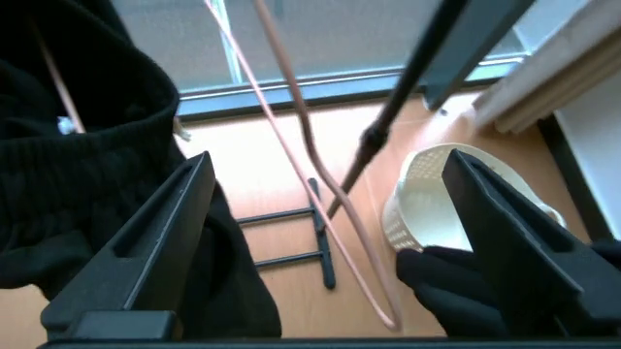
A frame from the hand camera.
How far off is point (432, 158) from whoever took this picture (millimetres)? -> About 1007 millimetres.
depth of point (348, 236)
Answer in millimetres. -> It's 1165 millimetres away.
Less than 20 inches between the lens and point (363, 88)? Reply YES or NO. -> NO
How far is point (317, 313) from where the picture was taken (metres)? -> Maybe 1.061 metres.
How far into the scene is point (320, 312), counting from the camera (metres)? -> 1.063 metres or so.
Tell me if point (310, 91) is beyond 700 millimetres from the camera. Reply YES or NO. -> YES
